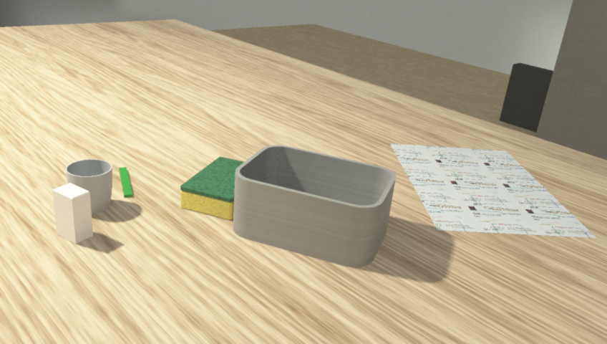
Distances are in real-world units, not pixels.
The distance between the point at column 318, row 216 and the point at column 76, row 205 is 9.9 inches.
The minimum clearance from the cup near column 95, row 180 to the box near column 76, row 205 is 1.0 inches.
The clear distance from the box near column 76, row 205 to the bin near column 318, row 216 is 6.0 inches.
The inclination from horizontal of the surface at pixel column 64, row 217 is 90°.
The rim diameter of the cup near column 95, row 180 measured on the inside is 1.9 inches.
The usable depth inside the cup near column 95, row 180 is 1.8 inches.
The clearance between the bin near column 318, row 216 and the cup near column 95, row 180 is 5.8 inches.
